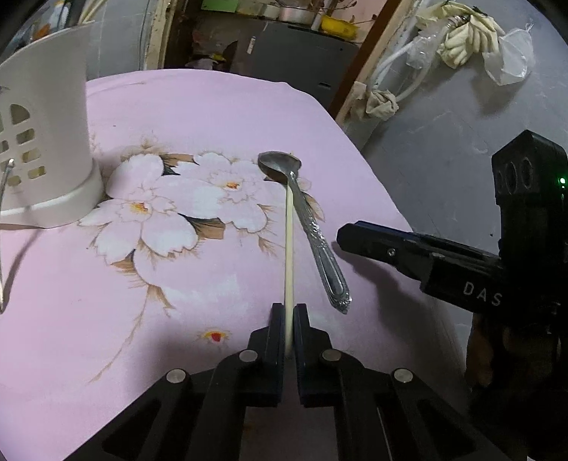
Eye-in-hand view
### Roughly how far is the pink flowered cloth near (201, 112) from the metal spoon near (310, 225) in the actual scene?
Around 19.0 cm, point to point.

### Let me know the depth of the metal spoon near (310, 225).
Close to 17.3 cm.

### how far past the pale chopstick near (288, 248) is the pink flowered cloth near (201, 112), depth-wise
Depth difference is 8.4 cm.

